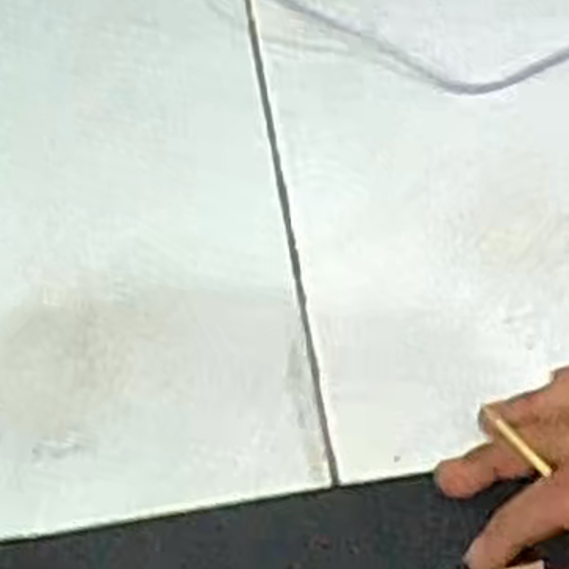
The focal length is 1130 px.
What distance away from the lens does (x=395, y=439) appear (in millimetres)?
454

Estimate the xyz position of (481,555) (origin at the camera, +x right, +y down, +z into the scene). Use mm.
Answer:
(73, 100, 407)

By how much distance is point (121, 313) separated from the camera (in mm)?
495

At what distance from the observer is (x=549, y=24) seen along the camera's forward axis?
590 mm

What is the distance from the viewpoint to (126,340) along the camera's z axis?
48.8 cm

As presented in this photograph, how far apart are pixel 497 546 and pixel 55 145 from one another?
0.29 metres

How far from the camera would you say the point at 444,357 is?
479mm

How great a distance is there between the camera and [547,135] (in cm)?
55.0

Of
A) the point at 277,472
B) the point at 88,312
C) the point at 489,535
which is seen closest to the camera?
the point at 489,535

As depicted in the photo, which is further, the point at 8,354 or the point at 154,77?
the point at 154,77

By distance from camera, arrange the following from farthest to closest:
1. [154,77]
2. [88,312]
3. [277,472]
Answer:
[154,77] > [88,312] > [277,472]

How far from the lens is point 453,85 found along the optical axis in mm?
569

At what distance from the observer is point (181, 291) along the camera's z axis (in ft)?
1.64

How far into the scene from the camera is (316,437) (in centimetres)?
45.7

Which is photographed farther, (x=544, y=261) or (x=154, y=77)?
(x=154, y=77)

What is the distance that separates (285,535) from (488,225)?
17.4cm

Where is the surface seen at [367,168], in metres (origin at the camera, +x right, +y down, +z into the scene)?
(0.039, -0.054, 0.542)

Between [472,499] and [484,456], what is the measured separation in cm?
2.1

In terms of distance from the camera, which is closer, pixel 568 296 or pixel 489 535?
pixel 489 535

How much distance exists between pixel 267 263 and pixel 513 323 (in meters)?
0.11

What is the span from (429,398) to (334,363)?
0.04 metres

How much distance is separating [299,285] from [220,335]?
0.141 feet

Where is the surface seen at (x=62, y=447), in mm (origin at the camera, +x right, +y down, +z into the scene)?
(-88, 65, 460)
